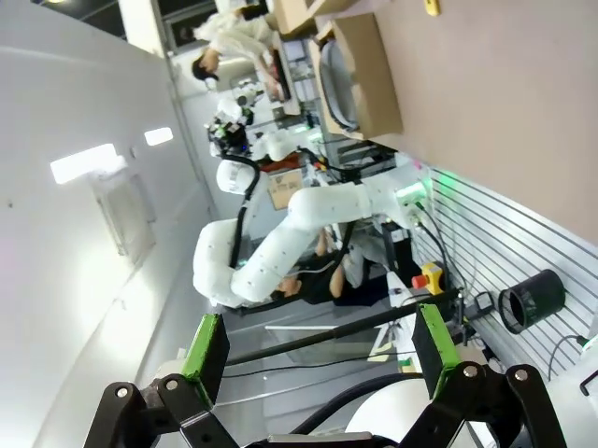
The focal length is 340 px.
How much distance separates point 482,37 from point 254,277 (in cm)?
78.7

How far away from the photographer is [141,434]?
0.09m

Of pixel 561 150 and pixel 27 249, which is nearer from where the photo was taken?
pixel 561 150

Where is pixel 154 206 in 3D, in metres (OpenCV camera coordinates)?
(-1.674, -0.287, 3.693)

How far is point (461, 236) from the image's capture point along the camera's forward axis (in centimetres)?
79.3

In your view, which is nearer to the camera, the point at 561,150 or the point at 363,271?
the point at 561,150

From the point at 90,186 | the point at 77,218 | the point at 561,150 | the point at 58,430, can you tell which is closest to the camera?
the point at 561,150

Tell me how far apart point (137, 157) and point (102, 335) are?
2218 mm

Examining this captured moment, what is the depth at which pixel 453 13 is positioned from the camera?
1.053ft

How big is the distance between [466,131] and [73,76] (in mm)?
3278

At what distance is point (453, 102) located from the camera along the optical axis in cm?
41.1

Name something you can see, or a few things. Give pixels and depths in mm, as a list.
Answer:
- table (523, 84): 262 mm

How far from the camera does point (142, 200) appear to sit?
3325 mm

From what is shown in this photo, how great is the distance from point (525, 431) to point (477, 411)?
1.7 cm

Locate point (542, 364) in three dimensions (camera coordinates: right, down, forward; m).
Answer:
(0.470, 0.258, 0.503)

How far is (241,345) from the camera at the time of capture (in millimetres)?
3859

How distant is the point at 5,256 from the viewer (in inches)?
54.98

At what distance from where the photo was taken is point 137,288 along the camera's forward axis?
2.82 meters
